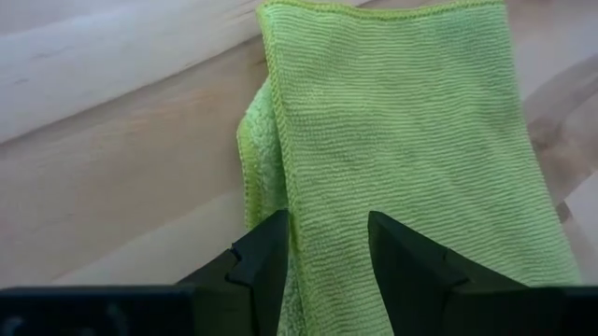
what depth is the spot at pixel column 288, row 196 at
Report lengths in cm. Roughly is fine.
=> ~12 centimeters.
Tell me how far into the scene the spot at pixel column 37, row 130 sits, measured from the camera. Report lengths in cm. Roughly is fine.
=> ~10 centimeters.
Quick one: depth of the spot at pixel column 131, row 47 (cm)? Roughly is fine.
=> ~12 centimeters.
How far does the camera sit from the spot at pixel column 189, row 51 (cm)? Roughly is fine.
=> ~13 centimeters.
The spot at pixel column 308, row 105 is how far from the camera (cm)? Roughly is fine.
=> ~12 centimeters.
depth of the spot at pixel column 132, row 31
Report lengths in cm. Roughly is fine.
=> ~12 centimeters.
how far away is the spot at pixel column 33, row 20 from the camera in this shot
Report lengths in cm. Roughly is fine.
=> ~11 centimeters.
